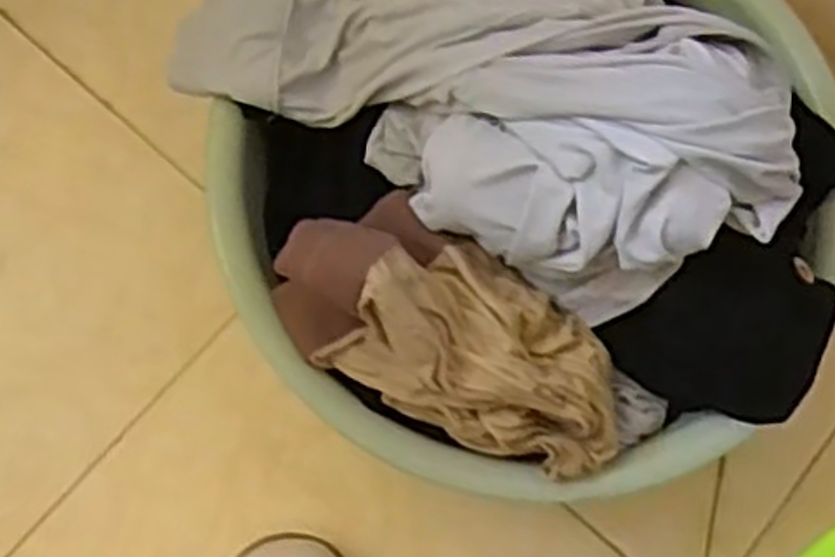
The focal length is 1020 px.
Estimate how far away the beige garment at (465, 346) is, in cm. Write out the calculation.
Edge pixels: (360, 294), (619, 445)
Physical size ≈ 12.6 cm
Size in the image = √((619 - 360)² + (445 - 294)²) = 300 px
Depth = focal length · physical size / size in the image = 1020 · 12.6 / 300 = 42.8 cm
